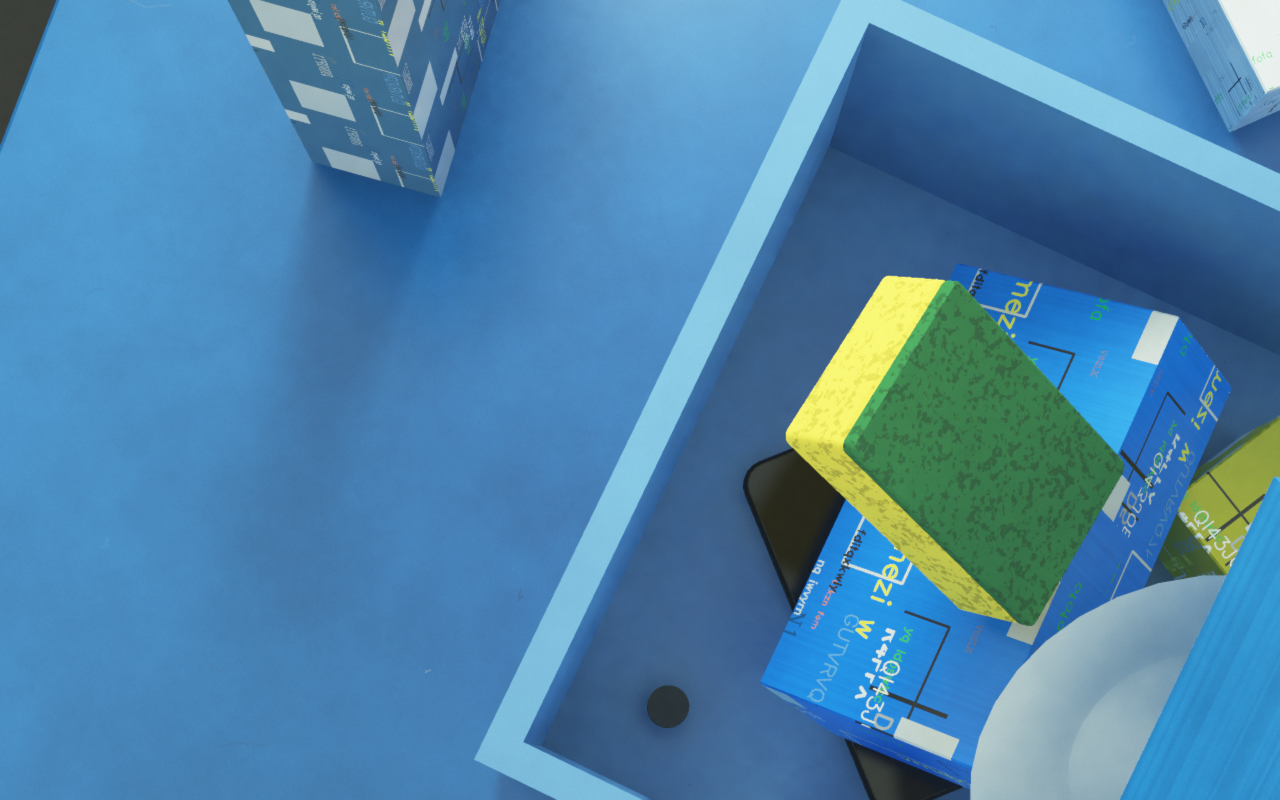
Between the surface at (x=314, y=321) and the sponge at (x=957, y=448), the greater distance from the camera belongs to the surface at (x=314, y=321).
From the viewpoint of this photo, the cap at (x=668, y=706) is 0.939 m away.
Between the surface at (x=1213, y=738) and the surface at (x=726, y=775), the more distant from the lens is the surface at (x=726, y=775).
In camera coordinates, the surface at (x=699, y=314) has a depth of 0.807 m.
